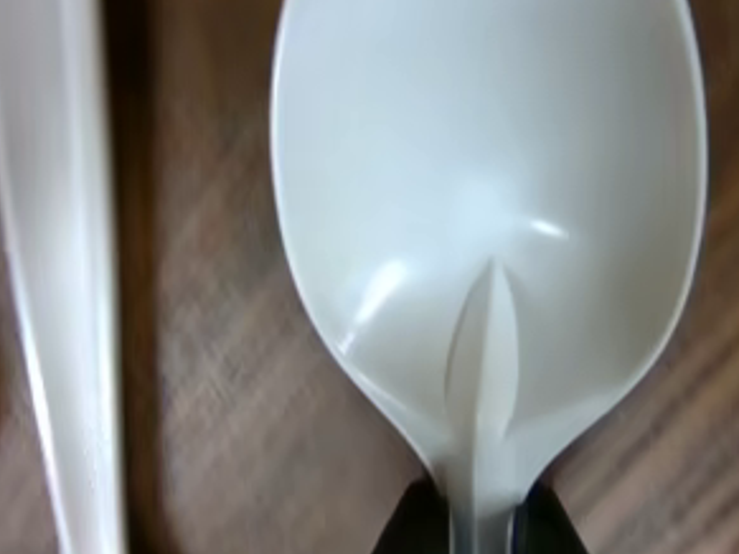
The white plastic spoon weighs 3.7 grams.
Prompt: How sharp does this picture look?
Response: Rather soft and blurry

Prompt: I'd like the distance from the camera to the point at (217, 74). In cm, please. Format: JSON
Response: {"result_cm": 8.1}

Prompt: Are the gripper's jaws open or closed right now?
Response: The dark tips at the bottom edge look nearly closed, with only a narrow gap between them at the handle.

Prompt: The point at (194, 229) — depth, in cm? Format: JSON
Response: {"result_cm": 8.8}

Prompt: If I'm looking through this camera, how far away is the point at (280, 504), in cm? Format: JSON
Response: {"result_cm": 10.2}

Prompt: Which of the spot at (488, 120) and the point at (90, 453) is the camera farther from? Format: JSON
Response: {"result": "point at (90, 453)"}

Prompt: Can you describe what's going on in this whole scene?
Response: A close-up view shows a glossy white plastic spoon, bowl facing up, over a brown wood-grain surface. Another long white plastic piece lies along the left edge, and two dark tips show at the bottom by the spoon's handle.

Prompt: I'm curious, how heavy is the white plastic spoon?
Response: 3.7 grams

